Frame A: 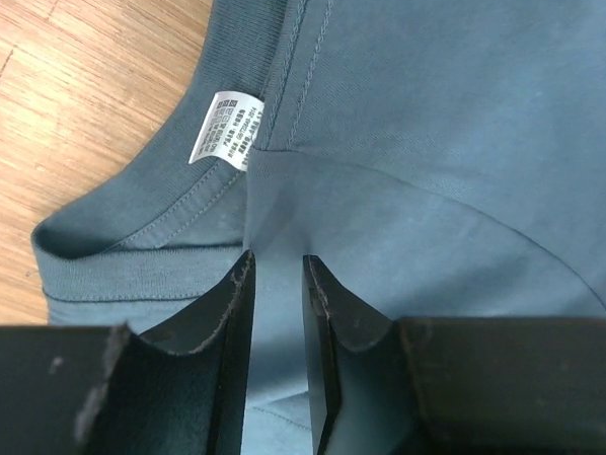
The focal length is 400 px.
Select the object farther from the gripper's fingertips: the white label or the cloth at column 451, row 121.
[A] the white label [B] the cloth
B
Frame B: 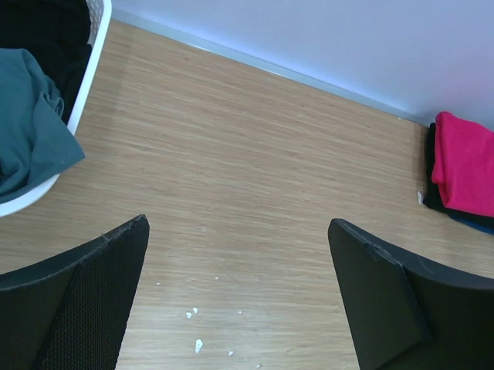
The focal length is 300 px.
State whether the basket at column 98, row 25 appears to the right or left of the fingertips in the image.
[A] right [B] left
B
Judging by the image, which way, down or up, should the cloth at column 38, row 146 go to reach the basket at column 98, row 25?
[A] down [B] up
B
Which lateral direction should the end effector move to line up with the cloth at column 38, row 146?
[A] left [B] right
A
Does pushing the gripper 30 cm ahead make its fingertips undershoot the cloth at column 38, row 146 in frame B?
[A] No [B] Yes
A
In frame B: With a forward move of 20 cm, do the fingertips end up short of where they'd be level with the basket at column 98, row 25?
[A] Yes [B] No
A
